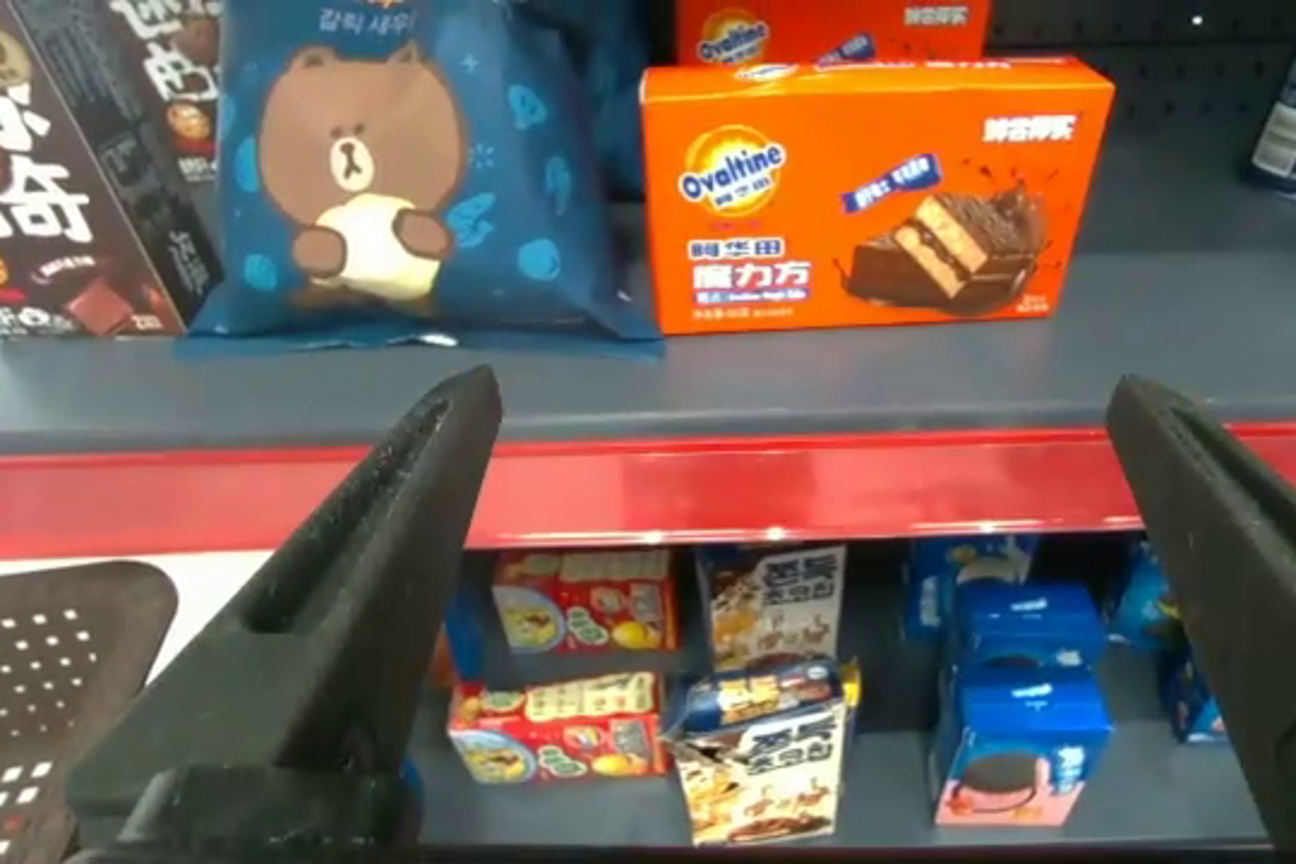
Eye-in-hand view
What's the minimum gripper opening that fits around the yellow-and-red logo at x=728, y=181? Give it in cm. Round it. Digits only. 3
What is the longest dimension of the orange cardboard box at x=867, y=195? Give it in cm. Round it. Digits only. 17
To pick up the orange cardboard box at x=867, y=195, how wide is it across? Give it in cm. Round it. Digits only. 10
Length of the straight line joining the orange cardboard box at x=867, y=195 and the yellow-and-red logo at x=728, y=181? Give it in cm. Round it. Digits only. 5
